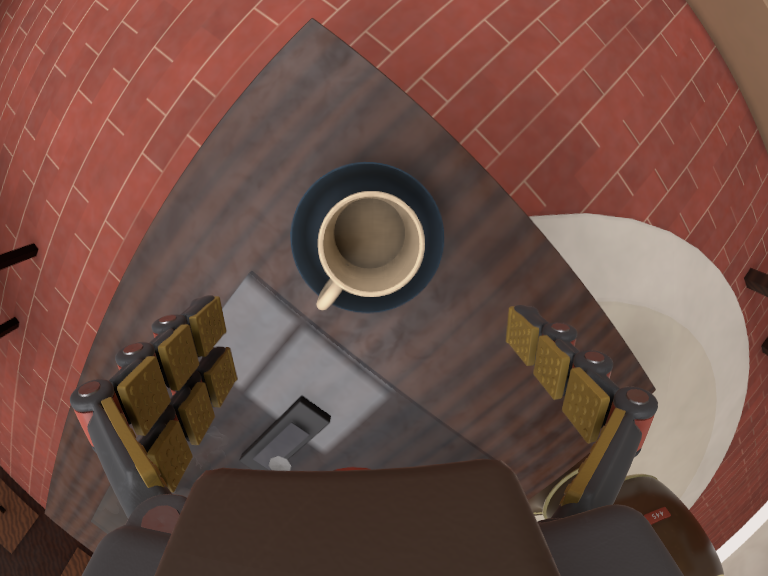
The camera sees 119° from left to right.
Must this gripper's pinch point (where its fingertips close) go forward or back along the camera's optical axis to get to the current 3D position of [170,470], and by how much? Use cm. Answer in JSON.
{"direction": "back", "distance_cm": 6.9}

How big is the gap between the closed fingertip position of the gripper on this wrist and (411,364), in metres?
0.291

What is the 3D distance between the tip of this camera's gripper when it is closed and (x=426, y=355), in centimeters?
28.8

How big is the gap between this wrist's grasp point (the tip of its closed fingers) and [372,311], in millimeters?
207

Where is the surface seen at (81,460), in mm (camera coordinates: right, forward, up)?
(-614, 514, -350)

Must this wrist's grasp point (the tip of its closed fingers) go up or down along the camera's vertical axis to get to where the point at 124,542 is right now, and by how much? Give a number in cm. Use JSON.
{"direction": "down", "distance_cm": 1.8}

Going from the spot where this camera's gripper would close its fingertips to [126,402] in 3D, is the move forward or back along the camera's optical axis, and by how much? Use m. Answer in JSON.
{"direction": "back", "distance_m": 0.082}

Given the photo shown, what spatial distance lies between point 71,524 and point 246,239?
3.357 ft

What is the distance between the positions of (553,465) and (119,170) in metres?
1.228

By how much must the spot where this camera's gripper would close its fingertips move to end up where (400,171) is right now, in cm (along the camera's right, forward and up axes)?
(2.3, 16.5, 12.9)

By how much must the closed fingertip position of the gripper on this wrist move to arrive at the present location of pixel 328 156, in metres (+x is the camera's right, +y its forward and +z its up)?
(-0.051, 0.202, 0.159)

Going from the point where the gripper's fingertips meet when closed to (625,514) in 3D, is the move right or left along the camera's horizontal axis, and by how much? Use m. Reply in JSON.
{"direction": "right", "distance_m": 0.044}

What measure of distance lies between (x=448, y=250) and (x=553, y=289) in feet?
0.472

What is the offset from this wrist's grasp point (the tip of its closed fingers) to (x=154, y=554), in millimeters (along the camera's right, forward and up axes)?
(-25, -132, -18)

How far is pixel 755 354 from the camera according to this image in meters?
1.073

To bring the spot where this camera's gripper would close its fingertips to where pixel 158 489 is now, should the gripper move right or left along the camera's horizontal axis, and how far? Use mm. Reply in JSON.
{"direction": "left", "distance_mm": 38}

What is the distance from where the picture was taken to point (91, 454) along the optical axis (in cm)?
50.6

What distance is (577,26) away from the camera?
0.721m

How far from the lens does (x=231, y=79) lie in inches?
29.95

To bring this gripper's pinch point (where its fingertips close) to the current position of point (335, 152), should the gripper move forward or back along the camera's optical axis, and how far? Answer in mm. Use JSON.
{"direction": "forward", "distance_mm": 201}
